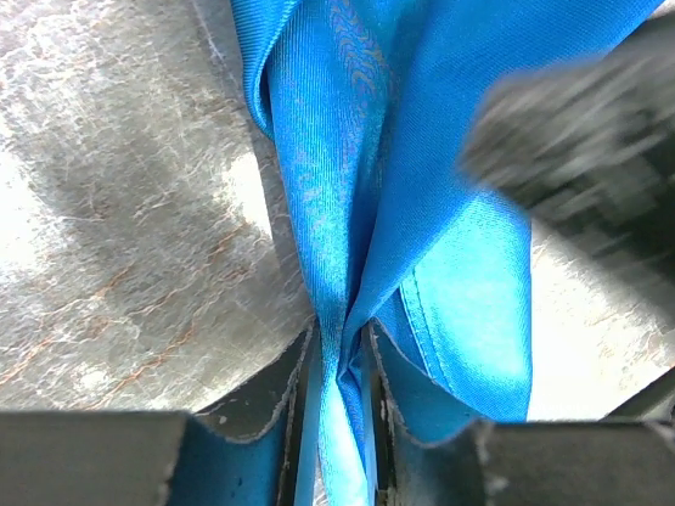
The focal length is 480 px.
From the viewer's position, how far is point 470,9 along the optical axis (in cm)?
10.9

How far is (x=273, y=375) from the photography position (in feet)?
0.33

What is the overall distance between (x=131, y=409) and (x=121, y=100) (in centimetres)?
8.3

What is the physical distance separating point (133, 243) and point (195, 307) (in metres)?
0.02

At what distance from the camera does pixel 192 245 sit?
0.13m

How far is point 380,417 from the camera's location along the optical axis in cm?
10.6

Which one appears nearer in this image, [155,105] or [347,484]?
[155,105]

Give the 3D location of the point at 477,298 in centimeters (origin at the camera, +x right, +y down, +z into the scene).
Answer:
(4.6, 1.5, 15.6)

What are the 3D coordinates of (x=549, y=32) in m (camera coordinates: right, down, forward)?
(0.046, -0.048, 0.105)

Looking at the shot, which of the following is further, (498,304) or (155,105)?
(498,304)

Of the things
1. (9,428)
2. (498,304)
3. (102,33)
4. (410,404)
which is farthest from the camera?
(498,304)

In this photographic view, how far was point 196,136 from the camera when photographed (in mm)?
119

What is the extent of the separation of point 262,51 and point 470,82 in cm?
4.8

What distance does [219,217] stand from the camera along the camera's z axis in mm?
128

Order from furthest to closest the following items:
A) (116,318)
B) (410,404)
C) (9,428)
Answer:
(116,318) > (410,404) > (9,428)

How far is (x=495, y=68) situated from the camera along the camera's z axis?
10.9 centimetres

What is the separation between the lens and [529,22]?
0.346 ft

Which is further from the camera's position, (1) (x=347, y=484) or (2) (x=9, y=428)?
(1) (x=347, y=484)

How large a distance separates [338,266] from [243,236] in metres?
0.03

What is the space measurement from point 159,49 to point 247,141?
2.9 cm

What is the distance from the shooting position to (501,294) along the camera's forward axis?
0.16m

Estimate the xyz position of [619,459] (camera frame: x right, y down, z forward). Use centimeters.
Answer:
(1.9, 1.4, 3.1)

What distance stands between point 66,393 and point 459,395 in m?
0.12
